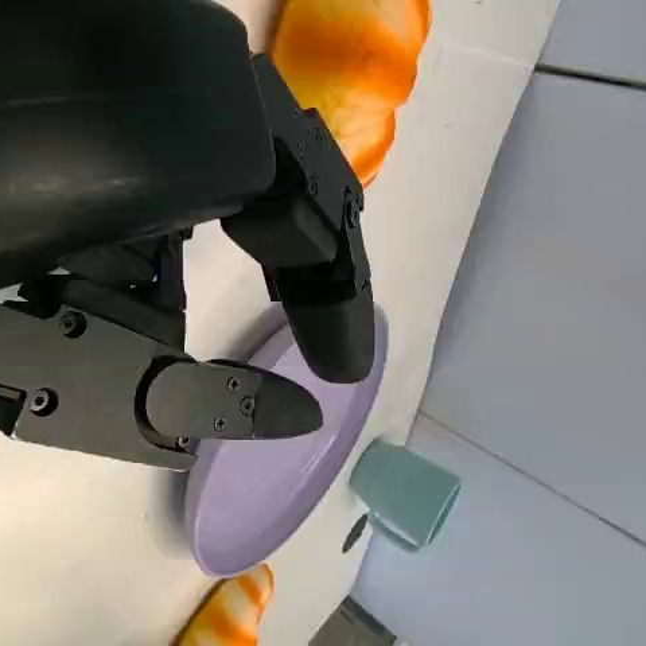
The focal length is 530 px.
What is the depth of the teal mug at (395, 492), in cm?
49.4
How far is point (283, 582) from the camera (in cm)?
51.0
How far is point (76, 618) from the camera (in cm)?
26.3
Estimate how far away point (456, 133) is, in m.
0.391
